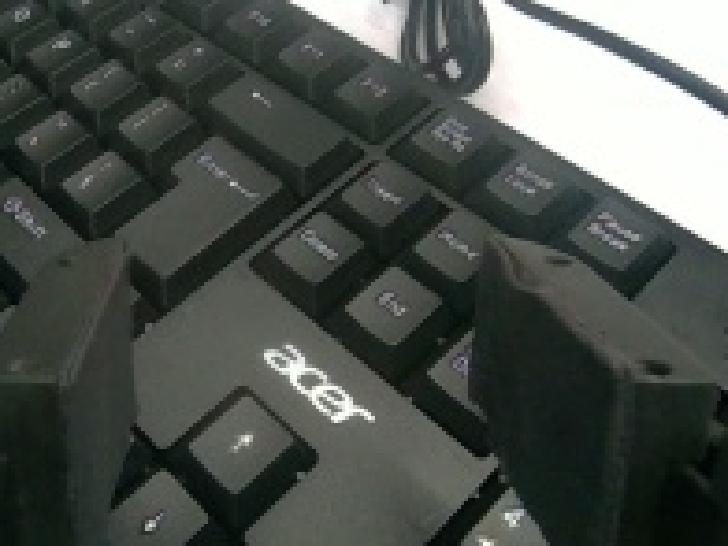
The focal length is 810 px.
* **depth of the point at [362, 31] (centimetres):** 23.3
* **the point at [347, 417] camera range (centimetres):** 14.1
* **camera range to the arrow keys @ [247, 440] (centimetres):** 13.5
